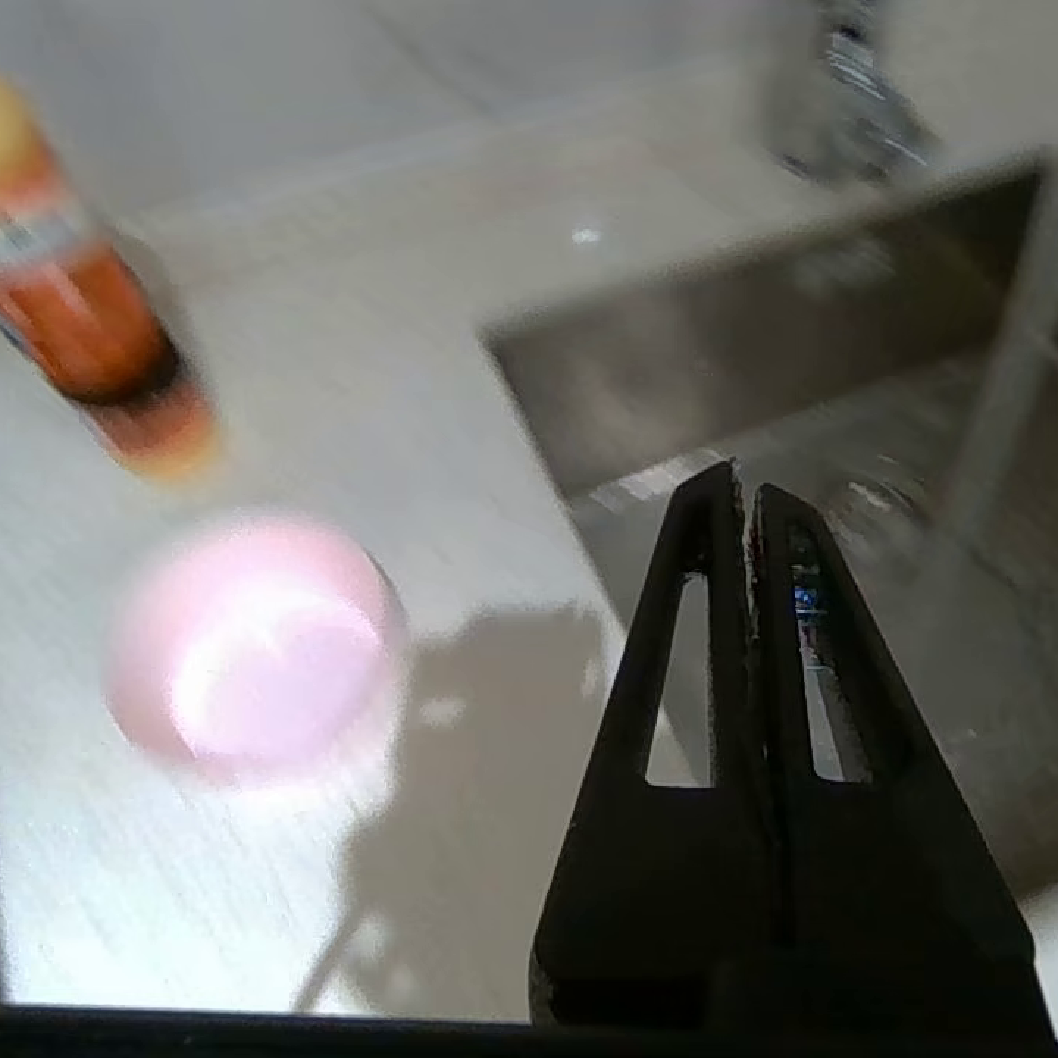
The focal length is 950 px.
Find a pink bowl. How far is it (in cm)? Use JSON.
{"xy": [260, 619], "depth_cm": 45.9}
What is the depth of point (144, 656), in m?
0.443
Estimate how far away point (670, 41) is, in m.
0.617
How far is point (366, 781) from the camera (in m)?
0.425
